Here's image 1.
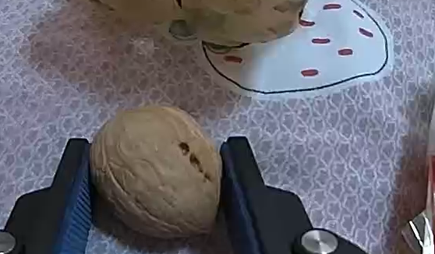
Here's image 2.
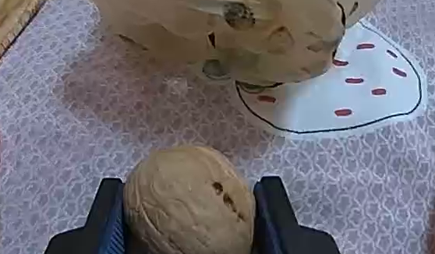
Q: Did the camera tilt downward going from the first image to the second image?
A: No
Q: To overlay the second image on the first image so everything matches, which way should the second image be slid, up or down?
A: Up
